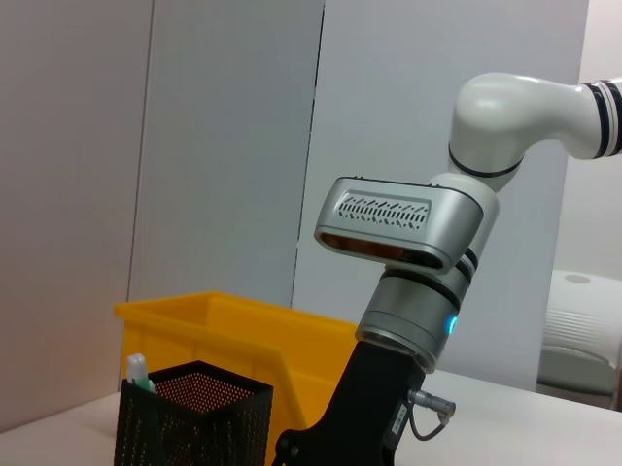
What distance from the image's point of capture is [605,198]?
2.658 metres

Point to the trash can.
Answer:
[232, 329]

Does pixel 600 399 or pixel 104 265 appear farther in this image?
pixel 600 399

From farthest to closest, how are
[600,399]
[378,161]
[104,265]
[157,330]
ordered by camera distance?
[600,399] > [378,161] > [104,265] > [157,330]

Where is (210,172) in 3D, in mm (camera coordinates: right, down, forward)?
(-120, -81, 756)

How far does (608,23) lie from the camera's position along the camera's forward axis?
253.6 centimetres

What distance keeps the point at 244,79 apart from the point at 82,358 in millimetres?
416

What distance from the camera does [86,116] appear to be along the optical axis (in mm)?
570

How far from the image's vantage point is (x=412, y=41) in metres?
0.926

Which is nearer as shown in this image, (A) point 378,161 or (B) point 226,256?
(B) point 226,256

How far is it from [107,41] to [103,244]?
0.660 ft

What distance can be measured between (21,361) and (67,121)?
0.733ft

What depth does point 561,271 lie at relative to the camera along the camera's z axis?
8.951 feet

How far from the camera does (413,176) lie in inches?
36.83

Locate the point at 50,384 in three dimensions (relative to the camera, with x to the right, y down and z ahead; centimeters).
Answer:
(-24.4, 14.4, 57.4)

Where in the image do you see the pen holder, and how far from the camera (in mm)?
(193, 417), 345 mm

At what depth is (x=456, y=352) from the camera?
920 millimetres

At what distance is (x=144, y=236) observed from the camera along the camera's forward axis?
2.174ft

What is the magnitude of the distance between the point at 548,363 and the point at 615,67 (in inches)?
50.32
